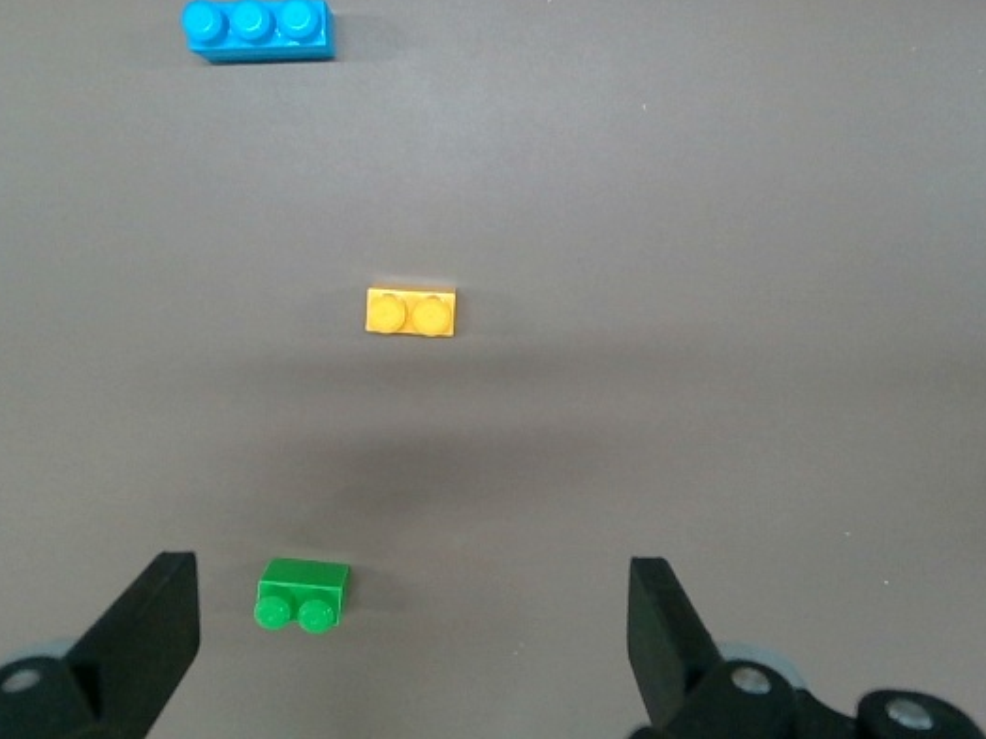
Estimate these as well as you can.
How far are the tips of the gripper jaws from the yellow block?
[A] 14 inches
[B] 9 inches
[A] 14 inches

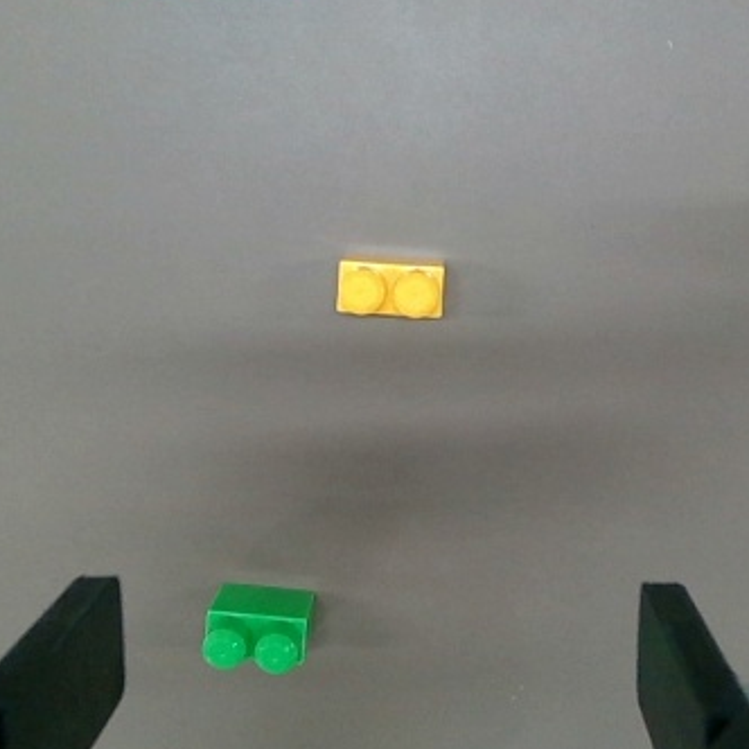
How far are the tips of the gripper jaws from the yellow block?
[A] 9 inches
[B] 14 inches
[B] 14 inches

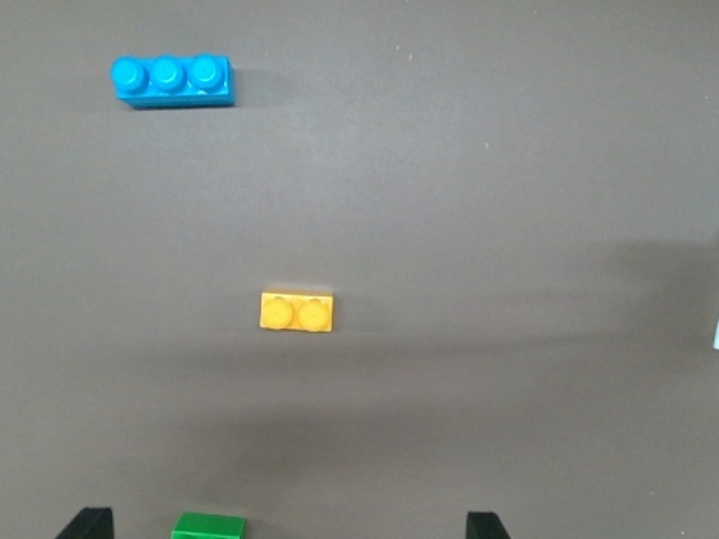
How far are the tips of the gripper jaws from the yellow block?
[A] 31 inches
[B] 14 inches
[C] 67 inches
[B] 14 inches

